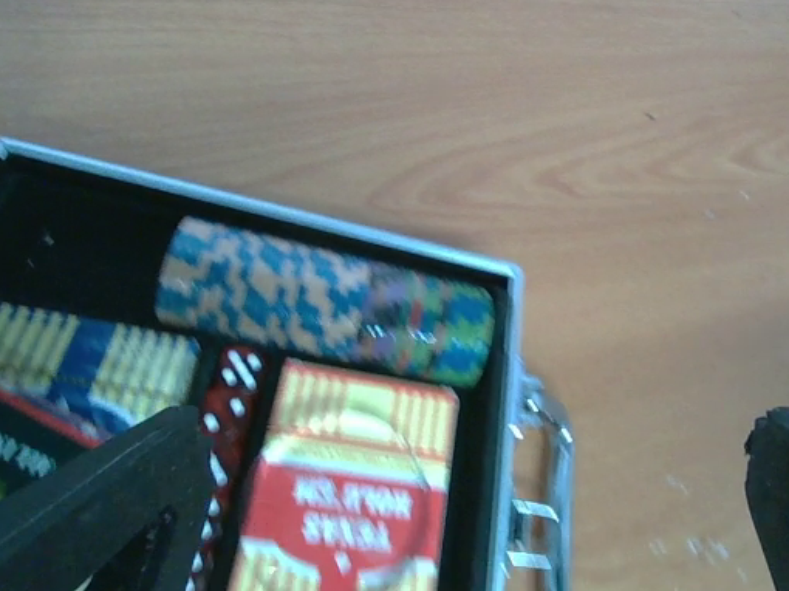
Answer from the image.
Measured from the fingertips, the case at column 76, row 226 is 7.8 in away.
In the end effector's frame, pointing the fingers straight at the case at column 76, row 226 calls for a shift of 5.9 in to the left and 0.9 in down.
